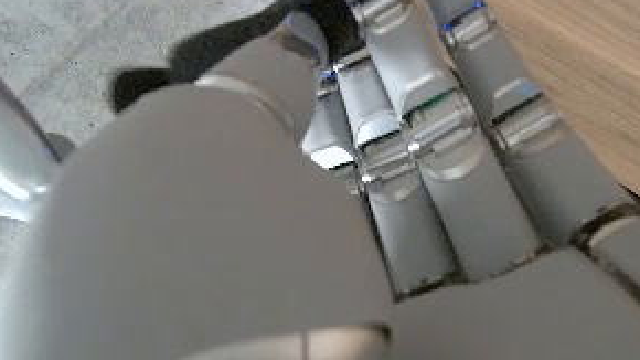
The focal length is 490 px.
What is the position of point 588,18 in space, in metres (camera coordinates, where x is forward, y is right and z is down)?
(0.320, 0.187, -0.103)

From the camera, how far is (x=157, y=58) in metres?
0.767

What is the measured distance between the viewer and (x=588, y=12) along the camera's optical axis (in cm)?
31.5

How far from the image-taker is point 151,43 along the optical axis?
75.0 cm

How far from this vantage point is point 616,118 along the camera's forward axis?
378 mm

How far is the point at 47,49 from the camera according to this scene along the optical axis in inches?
26.80

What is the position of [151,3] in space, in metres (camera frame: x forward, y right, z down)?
(0.718, -0.233, -0.230)

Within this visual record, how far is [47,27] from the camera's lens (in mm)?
666

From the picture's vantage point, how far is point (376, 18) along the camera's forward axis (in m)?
0.124

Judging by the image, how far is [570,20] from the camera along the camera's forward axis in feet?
1.105

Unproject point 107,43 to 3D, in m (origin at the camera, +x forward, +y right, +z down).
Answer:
(0.716, -0.291, -0.176)

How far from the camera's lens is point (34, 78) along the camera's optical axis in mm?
689
